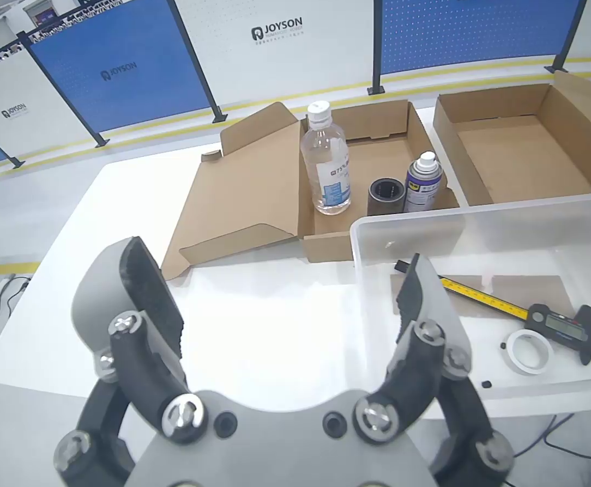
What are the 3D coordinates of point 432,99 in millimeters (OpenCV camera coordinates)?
(1062, -1117, 2023)

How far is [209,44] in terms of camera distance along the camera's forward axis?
2.07 metres

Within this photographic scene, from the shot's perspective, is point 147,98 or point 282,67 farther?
point 147,98

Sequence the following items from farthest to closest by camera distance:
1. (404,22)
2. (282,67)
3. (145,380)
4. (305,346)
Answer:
(282,67) → (404,22) → (305,346) → (145,380)

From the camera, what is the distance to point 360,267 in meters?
0.29

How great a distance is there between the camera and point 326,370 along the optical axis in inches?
12.76

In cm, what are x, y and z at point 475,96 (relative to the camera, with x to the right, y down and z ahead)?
(34.9, -28.5, 50.2)

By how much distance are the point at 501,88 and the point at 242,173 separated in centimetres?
52.4

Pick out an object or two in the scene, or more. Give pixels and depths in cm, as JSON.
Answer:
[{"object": "bin", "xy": [482, 211], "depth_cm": 30.5}]

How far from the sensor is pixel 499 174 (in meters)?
0.45

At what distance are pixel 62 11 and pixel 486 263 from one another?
11.948ft

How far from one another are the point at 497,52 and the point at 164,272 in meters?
2.90

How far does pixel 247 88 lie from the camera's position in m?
2.37

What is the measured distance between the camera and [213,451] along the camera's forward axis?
5.4cm

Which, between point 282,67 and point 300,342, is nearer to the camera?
point 300,342

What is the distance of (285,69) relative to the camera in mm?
2222

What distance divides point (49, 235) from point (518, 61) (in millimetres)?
4109

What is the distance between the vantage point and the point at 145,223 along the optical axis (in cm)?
54.4
